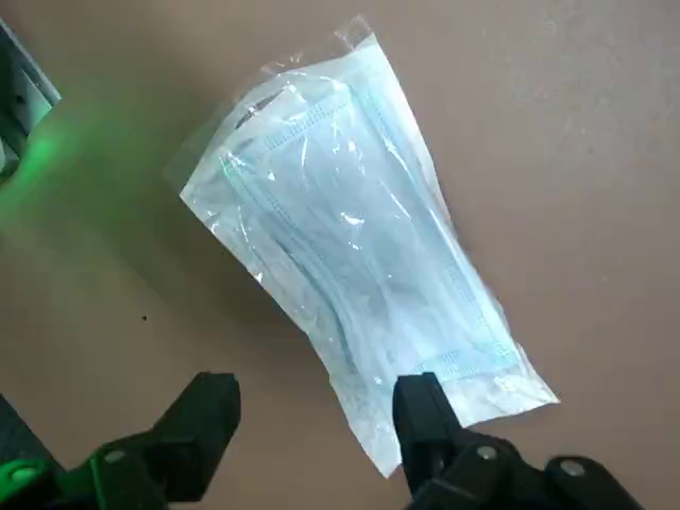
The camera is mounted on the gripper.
From the camera, how far is point x=151, y=278 (centimetres)? Answer: 31.1 centimeters
How do point x=559, y=436 and point x=341, y=95 compare, which is closer to the camera? Answer: point x=341, y=95
Next, the distance between point x=112, y=310 and point x=108, y=18. [centimetres] Answer: 21.1 centimeters
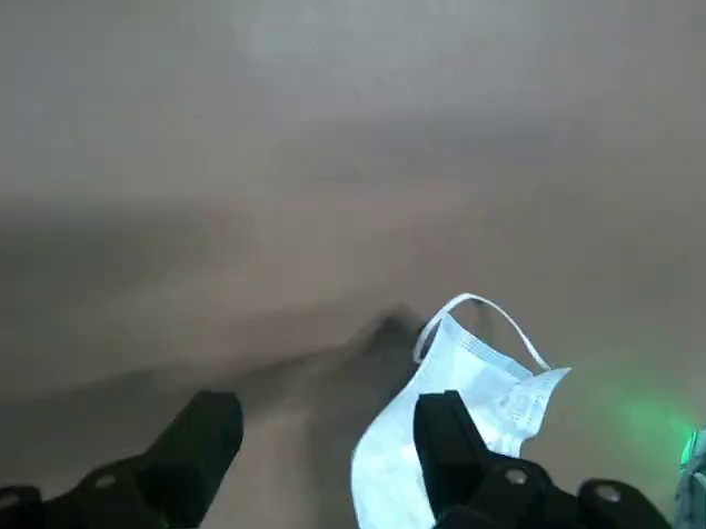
From the camera, how far is point x=467, y=86 (centimetres)? Answer: 21.4 centimeters
How do point x=441, y=219 and point x=47, y=181 compare, which is closer to the camera? Answer: point x=47, y=181
Next, the distance between point x=47, y=181 and point x=441, y=219. [centimetres] Answer: 18.2 centimeters
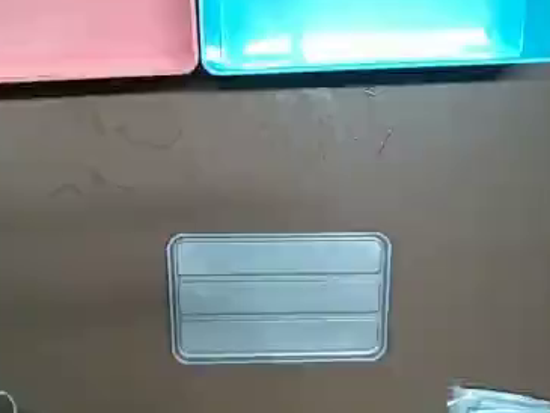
From the camera, how far is point x=308, y=260 (centimetres)? Answer: 61.9 centimeters
Next, the distance between point x=73, y=338 and point x=127, y=136. [centimetres] Answer: 23.0 centimeters
